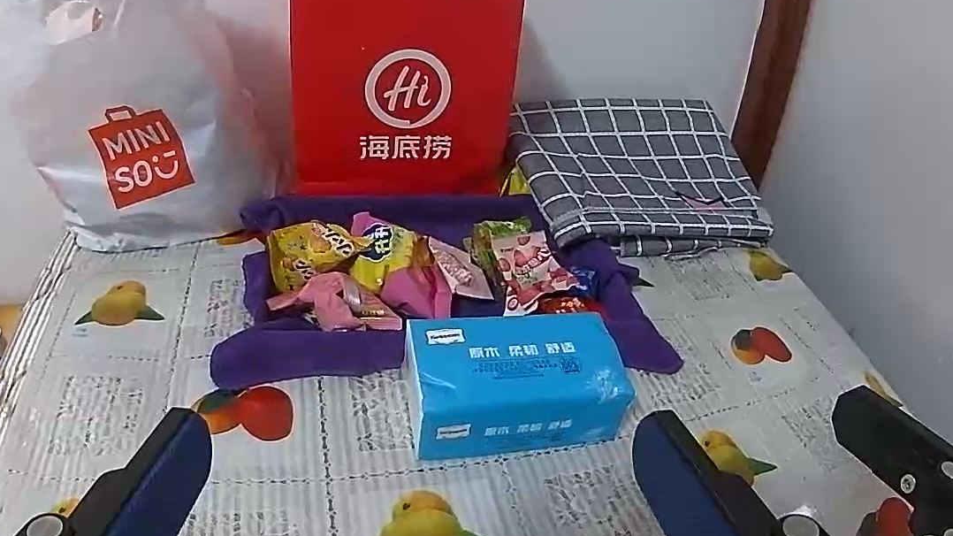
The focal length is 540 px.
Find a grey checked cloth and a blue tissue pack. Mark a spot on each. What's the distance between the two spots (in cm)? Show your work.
Grey checked cloth: at (650, 178), depth ≈ 62.9 cm
Blue tissue pack: at (492, 385), depth ≈ 35.0 cm
Gap in the image plane ≈ 30.2 cm
Depth gap = 62.9 − 35.0 = 27.9 cm
Straight-line distance = √(gap in the image plane² + depth gap²) = √(30.2² + 27.9²) = 41.1 cm
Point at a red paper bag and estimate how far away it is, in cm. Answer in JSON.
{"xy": [404, 57], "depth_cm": 49.4}
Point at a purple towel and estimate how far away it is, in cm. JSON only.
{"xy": [281, 345], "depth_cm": 40.1}
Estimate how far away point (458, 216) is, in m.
0.590
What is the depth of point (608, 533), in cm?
31.7
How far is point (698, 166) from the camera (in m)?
0.659
